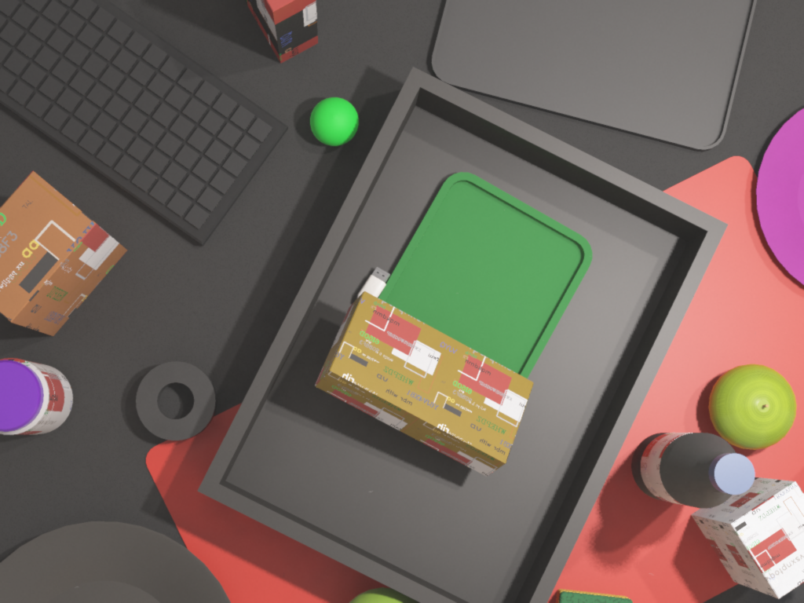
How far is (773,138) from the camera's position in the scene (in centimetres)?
132.0

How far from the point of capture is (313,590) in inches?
50.60

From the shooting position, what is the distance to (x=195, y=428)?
127.4cm

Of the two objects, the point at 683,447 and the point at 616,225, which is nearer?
the point at 683,447

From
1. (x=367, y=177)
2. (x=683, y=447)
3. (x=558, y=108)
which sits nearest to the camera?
(x=683, y=447)

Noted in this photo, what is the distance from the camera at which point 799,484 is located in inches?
51.65

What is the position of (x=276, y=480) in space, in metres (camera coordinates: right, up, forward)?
(-0.110, -0.156, 1.289)

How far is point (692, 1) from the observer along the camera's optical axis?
1345 millimetres

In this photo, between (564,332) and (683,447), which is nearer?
(683,447)

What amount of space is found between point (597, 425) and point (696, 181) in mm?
239

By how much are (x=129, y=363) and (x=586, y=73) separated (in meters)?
0.48

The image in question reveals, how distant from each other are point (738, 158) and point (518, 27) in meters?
0.23

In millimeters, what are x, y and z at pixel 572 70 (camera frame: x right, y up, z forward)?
(155, 209, 1334)

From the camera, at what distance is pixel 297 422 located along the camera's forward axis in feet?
4.25

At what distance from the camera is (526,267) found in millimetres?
1312

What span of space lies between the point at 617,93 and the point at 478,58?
130mm

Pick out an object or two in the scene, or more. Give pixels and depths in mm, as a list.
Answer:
- box [425,384]: 1221 mm
- bottle [690,469]: 1137 mm

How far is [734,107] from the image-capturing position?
52.78 inches
